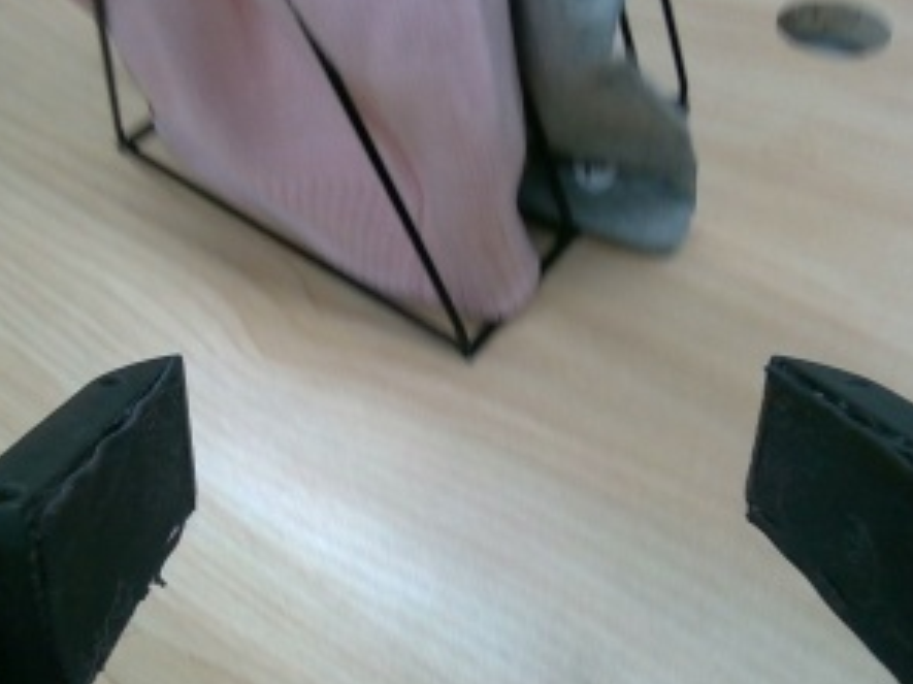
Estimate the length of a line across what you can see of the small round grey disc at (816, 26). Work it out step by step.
Real size ≈ 4.9 cm
Opposite edges: (778, 26), (886, 26)
Size in the image = 886 − 778 = 108 px
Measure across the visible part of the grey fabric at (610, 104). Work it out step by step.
Real size ≈ 3.2 cm
Opposite edges: (545, 128), (653, 89)
Size in the image = √((653 − 545)² + (128 − 89)²) = 115 px
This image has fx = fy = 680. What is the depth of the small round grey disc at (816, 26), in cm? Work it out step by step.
Depth = focal length × real size ÷ size in the image = 680 × 4.9 ÷ 108 = 30.9 cm
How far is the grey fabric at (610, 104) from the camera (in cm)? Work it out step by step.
Depth = focal length × real size ÷ size in the image = 680 × 3.2 ÷ 115 = 18.9 cm
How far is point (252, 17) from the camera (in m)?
0.190
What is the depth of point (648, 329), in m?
0.223
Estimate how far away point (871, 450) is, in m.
0.072
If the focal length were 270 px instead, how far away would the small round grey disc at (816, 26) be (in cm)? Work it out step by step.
Depth = focal length × real size ÷ size in the image = 270 × 4.9 ÷ 108 = 12.2 cm
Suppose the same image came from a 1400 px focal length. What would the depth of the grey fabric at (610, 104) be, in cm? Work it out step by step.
Depth = focal length × real size ÷ size in the image = 1400 × 3.2 ÷ 115 = 39.0 cm
